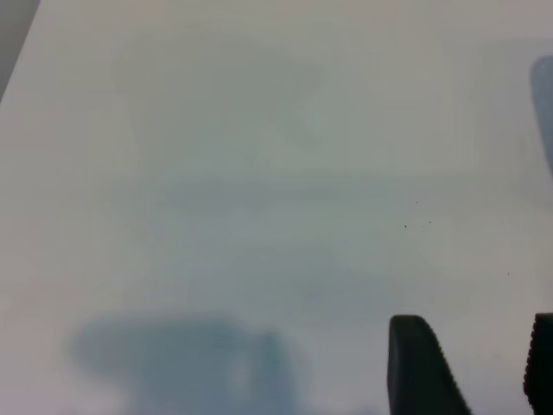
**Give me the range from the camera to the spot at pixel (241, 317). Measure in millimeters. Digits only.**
318

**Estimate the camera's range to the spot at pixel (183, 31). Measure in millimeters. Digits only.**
481

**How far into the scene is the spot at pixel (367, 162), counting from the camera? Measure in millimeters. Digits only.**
389

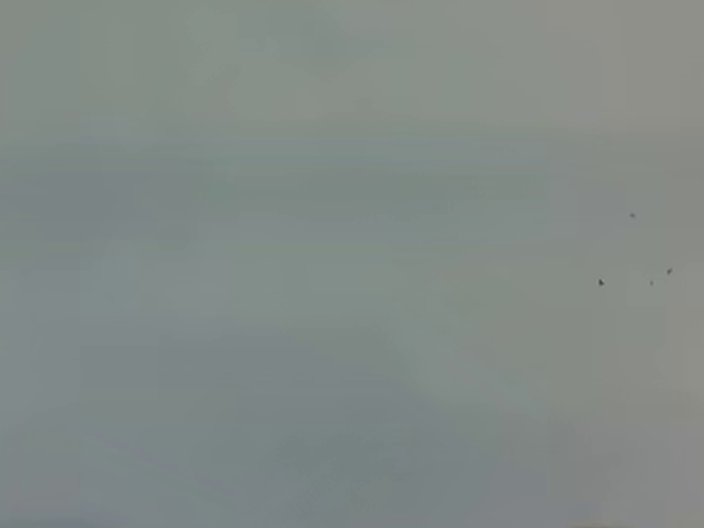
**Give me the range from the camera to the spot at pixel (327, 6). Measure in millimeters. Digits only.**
405

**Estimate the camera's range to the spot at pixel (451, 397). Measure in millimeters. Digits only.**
342

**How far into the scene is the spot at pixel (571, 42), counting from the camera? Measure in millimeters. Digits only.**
403

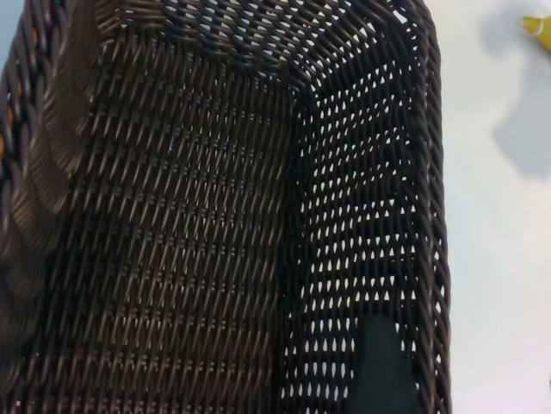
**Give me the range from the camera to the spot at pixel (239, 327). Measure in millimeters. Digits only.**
283

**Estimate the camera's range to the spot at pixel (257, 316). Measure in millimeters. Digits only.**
291

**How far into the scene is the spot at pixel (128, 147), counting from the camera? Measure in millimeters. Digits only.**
275

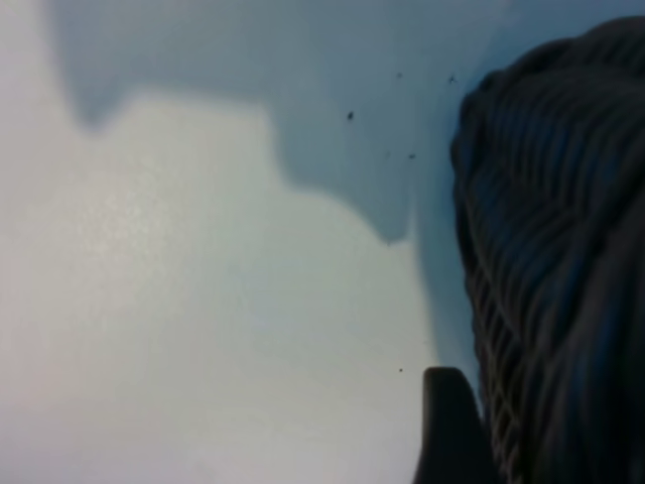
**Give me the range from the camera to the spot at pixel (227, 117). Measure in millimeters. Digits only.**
135

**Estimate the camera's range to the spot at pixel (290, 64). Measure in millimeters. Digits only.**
132

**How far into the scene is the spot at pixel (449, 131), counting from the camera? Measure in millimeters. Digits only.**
148

